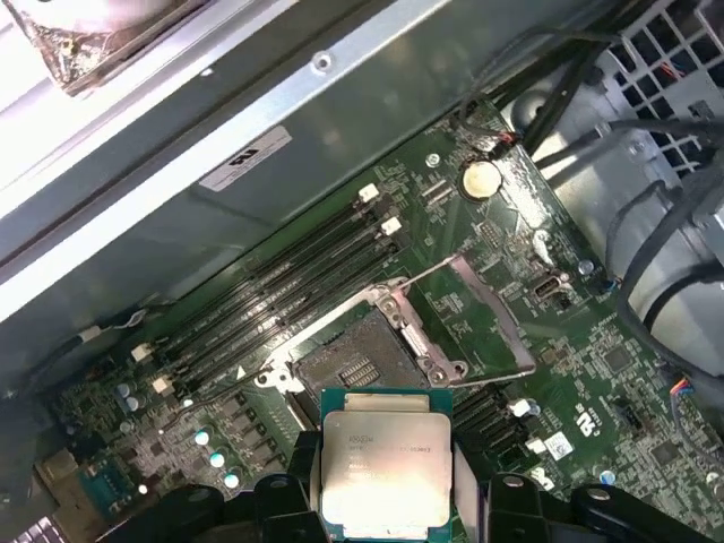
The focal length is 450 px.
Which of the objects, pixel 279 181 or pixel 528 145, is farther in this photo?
pixel 528 145

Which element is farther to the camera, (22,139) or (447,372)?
(22,139)

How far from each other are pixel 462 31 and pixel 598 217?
0.513ft

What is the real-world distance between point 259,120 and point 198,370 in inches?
7.49

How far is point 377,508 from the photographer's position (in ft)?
0.491

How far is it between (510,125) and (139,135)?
219 mm

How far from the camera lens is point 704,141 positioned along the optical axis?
215mm

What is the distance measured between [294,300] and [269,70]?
16.3 cm

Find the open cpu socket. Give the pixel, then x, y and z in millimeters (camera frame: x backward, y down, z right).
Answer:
[356,362], at (-247, 46, -2)

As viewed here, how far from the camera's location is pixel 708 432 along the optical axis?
0.795 feet

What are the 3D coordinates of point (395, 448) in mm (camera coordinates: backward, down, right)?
(-149, 57, 12)

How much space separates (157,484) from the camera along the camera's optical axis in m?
0.257

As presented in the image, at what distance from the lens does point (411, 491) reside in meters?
0.148

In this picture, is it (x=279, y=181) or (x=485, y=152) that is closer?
(x=279, y=181)

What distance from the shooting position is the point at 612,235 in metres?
0.248

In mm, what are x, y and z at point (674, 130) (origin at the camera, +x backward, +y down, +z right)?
(-225, -75, 160)

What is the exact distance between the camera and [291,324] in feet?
0.818

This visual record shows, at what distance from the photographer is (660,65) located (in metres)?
0.214
